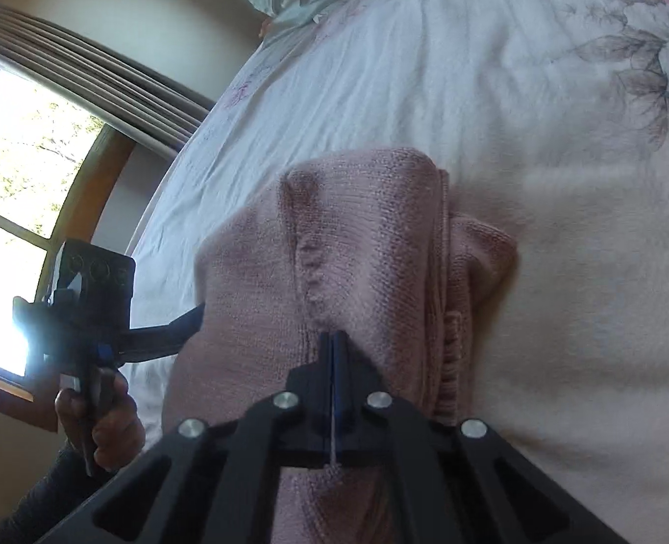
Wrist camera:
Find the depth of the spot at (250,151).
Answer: 37.4 centimetres
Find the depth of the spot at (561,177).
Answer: 10.6 centimetres
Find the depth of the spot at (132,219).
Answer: 110.3 centimetres
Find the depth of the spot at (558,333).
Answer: 8.9 centimetres
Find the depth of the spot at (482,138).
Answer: 14.2 centimetres
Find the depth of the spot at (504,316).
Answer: 10.6 centimetres
